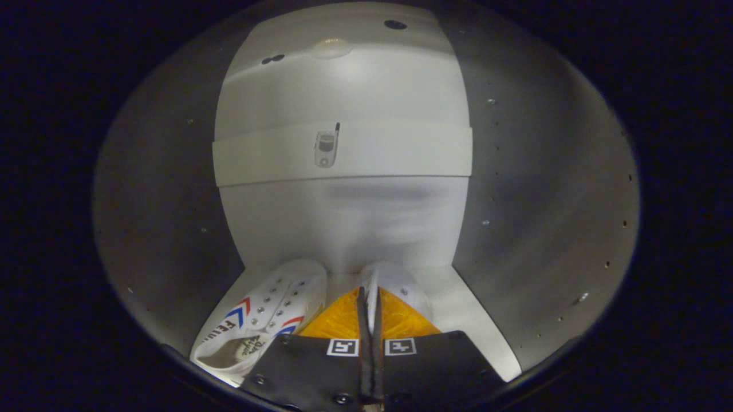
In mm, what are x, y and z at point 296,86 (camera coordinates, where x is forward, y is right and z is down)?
(164, -91, -179)

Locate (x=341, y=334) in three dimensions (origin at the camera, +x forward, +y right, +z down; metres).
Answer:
(0.076, -0.015, 0.071)

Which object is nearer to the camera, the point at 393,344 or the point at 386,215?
the point at 393,344

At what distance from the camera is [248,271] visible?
0.252 metres

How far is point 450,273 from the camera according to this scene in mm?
253

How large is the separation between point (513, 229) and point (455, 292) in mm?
131

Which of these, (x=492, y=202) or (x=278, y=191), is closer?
(x=492, y=202)

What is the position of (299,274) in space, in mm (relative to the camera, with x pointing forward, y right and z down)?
(212, -90, 89)

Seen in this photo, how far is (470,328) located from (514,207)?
15.6 centimetres

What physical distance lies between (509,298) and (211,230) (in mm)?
365

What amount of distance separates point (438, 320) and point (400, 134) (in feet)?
0.818

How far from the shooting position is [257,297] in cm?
16.0

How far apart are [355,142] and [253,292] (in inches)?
9.10

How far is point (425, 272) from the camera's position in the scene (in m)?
0.263

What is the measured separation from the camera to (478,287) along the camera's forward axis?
188mm

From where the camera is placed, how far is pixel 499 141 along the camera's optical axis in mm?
143

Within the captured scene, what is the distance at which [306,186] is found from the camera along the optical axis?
0.212m

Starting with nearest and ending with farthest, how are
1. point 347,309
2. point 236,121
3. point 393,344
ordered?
point 393,344 → point 347,309 → point 236,121

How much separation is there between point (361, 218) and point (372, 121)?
13.5cm

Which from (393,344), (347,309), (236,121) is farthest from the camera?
(236,121)

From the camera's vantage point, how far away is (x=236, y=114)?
0.166 meters

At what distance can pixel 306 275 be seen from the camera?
213mm

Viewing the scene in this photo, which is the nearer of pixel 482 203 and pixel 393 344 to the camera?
pixel 393 344
